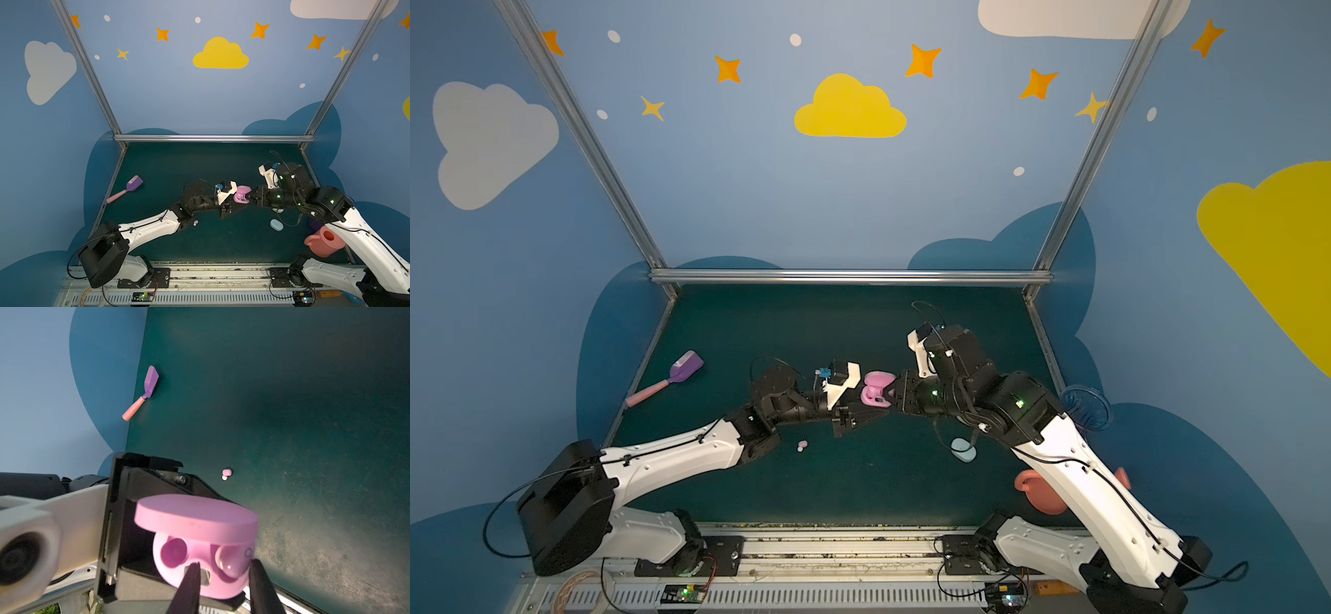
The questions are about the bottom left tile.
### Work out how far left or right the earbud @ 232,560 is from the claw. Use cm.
right by 0.8cm

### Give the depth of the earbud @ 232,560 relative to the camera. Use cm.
9.5cm

